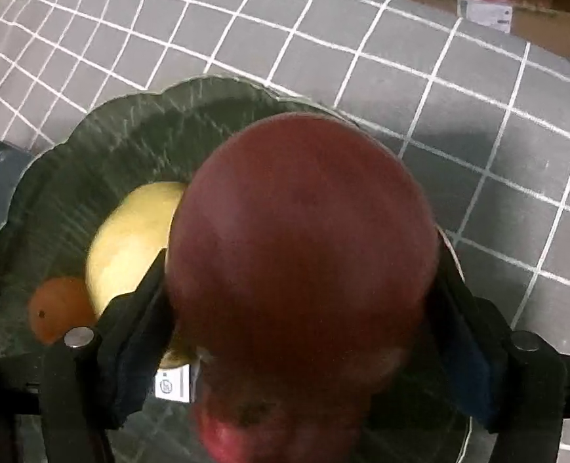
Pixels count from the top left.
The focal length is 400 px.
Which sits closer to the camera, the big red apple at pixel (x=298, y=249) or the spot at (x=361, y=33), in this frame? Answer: the big red apple at pixel (x=298, y=249)
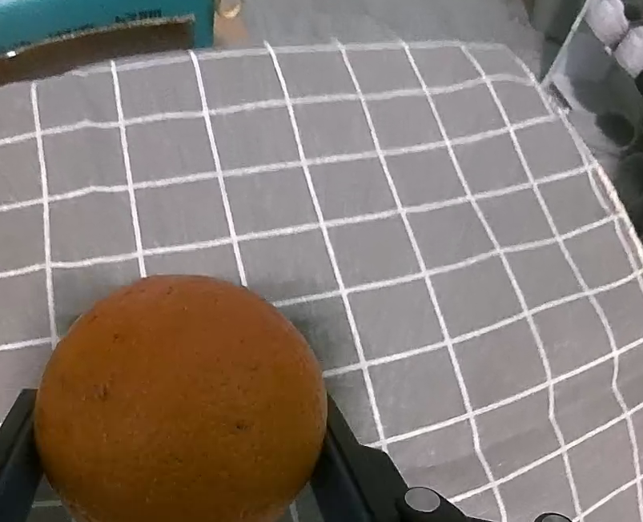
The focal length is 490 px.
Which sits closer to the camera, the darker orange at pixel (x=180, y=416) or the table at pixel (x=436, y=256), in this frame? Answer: the darker orange
